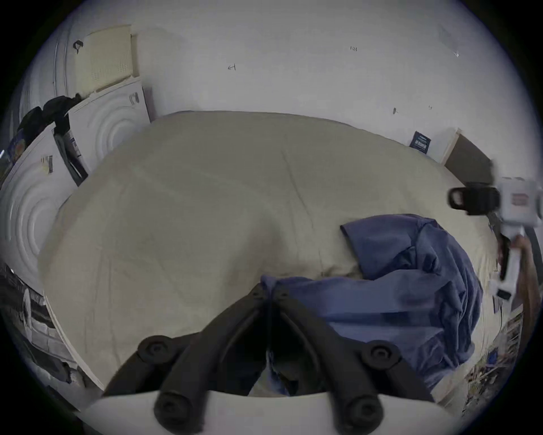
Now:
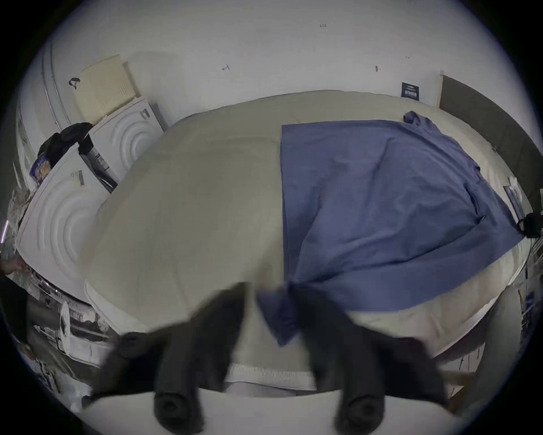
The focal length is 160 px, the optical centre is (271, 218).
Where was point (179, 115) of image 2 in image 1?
[171, 107]
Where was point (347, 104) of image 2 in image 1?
[354, 150]
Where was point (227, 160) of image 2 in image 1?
[181, 215]
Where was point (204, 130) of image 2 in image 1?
[179, 143]
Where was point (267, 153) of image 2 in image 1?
[231, 223]
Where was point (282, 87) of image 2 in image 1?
[287, 105]
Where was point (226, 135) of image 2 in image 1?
[197, 163]
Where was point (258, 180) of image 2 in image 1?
[207, 272]
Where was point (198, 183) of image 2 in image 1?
[143, 240]
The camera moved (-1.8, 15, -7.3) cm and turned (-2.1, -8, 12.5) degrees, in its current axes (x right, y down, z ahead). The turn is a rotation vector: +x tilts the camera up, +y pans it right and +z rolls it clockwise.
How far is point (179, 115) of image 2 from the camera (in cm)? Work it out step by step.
Match in image 1: (171, 107)
Lens distortion: too large to triangulate
Depth ≈ 93.6 cm
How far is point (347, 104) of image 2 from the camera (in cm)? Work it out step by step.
Match in image 1: (354, 150)
Lens distortion: too large to triangulate
Depth ≈ 50.9 cm
